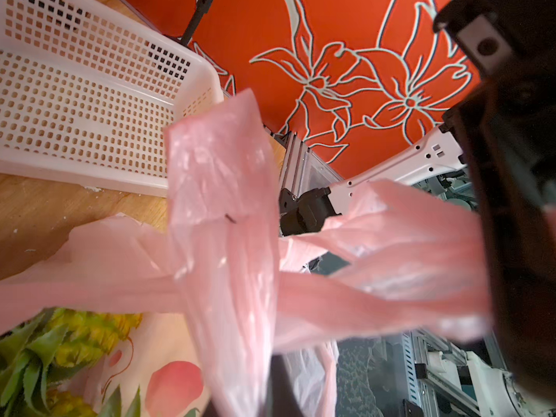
### Determine the lateral and vertical displacement of the end effector required to align it with the pineapple at 4,382 in the tool frame.
left 17.8 centimetres, down 11.9 centimetres

### Work out how far the pineapple at 4,382 is from the camera's viewpoint.
18.6 centimetres

